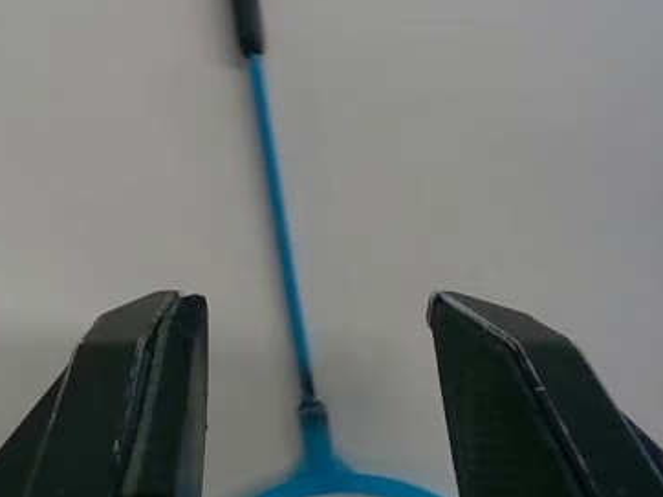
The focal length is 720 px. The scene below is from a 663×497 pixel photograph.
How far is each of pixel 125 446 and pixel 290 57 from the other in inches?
3.50

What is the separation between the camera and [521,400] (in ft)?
0.23

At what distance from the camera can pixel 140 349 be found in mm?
71

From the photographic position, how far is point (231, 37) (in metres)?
0.13

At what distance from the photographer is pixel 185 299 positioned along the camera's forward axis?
87mm

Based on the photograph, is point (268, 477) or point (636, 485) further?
point (268, 477)

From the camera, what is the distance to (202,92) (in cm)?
12.7

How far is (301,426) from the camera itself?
128 mm

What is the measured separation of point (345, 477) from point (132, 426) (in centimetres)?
7.1

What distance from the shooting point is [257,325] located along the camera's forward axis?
0.417ft

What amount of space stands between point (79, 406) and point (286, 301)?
6.6 centimetres

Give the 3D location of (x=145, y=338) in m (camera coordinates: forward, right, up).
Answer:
(0.073, -0.019, -0.009)

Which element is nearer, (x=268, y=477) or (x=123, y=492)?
(x=123, y=492)

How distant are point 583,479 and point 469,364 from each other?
0.083 feet

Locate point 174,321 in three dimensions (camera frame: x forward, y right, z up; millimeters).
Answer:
(80, -18, -8)

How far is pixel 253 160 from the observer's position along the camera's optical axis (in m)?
0.13

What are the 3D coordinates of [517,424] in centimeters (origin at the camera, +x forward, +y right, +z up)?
(7.1, 1.8, -1.7)

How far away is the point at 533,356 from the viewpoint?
73mm

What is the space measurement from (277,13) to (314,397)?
2.76 inches
